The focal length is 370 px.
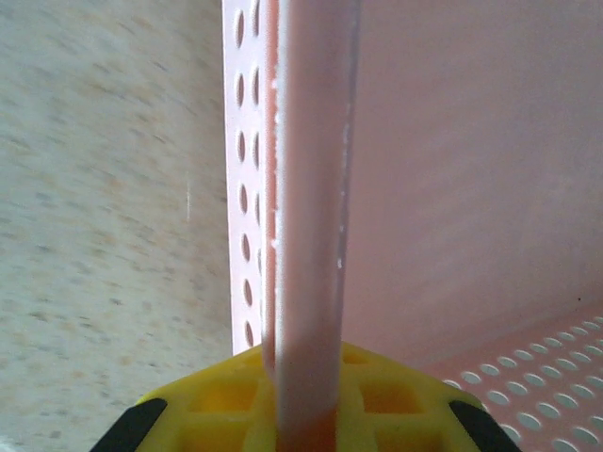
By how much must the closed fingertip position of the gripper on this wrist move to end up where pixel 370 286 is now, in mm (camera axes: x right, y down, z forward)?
(31, -6, 77)

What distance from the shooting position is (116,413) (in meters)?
0.163

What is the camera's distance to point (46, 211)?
129 mm

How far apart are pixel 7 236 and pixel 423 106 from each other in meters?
0.170

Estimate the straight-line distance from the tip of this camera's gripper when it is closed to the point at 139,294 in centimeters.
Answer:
9.2

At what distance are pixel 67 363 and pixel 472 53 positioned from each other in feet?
0.727

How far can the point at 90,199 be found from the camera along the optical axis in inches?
5.29

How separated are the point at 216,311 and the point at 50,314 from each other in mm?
66

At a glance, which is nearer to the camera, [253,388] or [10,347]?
[253,388]

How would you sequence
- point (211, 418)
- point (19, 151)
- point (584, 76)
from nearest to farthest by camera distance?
point (211, 418), point (19, 151), point (584, 76)

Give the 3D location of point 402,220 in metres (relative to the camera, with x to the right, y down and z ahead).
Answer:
(0.047, -0.002, 0.170)

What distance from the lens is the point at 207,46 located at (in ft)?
0.453

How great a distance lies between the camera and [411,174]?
0.167m

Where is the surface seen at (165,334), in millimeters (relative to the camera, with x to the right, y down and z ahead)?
(-61, 49, 164)

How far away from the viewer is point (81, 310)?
144 millimetres

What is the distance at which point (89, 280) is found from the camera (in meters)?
0.142

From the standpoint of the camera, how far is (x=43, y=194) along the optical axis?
0.127m

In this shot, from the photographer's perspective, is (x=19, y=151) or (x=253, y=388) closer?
(x=253, y=388)

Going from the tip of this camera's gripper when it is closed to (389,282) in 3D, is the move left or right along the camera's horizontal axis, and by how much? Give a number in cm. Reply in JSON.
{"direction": "right", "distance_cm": 4.1}

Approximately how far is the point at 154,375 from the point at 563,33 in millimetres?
270

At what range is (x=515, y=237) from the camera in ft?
0.687

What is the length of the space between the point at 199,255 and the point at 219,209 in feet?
0.073

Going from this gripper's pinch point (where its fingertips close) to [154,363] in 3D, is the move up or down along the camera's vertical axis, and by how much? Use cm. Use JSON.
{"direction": "down", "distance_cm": 2.8}

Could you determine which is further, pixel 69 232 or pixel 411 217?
pixel 411 217

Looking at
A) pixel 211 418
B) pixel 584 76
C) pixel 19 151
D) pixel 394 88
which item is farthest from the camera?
pixel 584 76

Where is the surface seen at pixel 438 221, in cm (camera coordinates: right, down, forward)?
(6.7, -0.2, 18.0)

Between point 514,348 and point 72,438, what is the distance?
229mm
